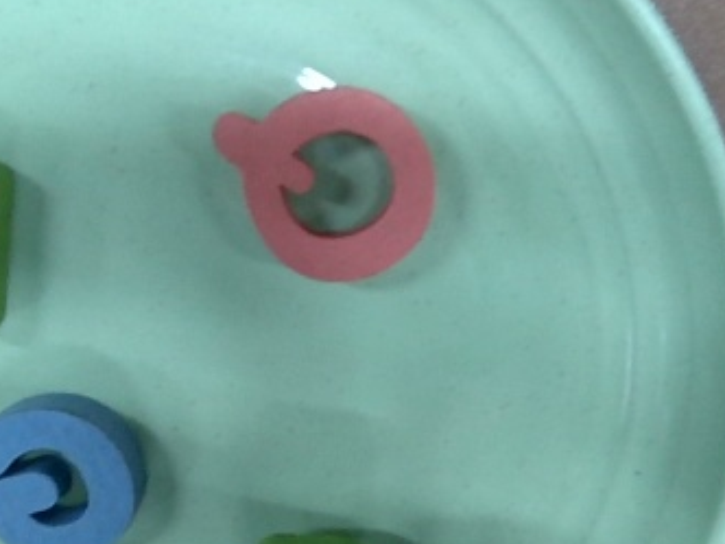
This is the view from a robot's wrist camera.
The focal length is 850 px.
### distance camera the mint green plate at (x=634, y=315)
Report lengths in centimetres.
The camera is 14.4 cm from the mint green plate at (x=634, y=315).

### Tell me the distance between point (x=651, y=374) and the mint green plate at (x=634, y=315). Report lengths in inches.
0.4 in or so.

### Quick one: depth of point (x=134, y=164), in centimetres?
Around 14.9 cm.

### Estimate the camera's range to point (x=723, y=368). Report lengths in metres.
I'd estimate 0.131 m.

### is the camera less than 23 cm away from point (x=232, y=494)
Yes

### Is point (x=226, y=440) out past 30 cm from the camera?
No

